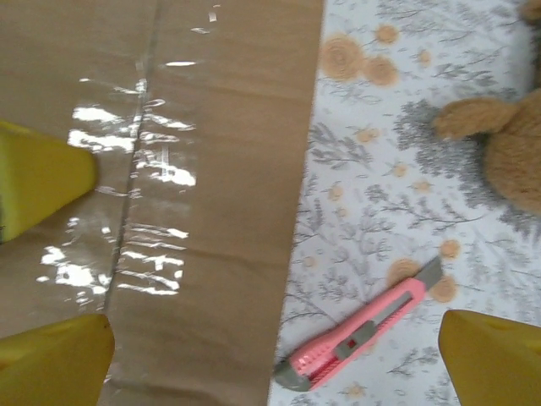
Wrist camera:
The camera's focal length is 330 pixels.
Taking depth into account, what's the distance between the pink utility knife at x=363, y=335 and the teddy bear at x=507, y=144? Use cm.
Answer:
21.0 centimeters
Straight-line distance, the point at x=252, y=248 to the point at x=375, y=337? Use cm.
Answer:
22.5 centimeters
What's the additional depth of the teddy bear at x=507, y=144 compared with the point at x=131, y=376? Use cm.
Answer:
16.8 centimeters
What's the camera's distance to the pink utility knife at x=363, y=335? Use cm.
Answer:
29.3 centimeters
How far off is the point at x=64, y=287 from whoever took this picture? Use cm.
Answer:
11.9 centimeters
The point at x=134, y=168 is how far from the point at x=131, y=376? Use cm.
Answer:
7.6 centimeters
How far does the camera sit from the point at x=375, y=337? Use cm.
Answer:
29.7 centimeters
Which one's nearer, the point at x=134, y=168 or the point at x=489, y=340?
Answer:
The point at x=489, y=340
